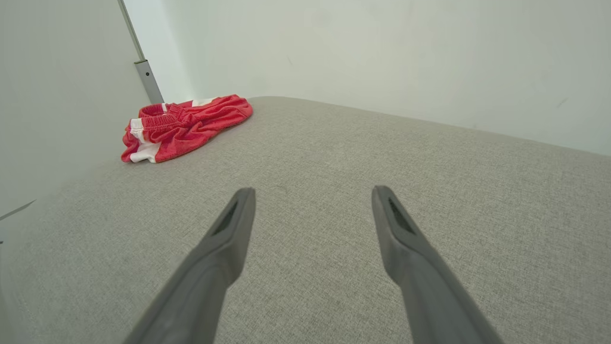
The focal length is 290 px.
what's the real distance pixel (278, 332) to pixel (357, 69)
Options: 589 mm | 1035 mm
589 mm
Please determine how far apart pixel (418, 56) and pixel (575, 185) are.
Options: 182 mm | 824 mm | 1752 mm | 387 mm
387 mm
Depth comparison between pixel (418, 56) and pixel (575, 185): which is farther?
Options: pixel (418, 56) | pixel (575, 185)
pixel (418, 56)
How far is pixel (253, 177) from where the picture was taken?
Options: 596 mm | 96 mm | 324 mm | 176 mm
324 mm
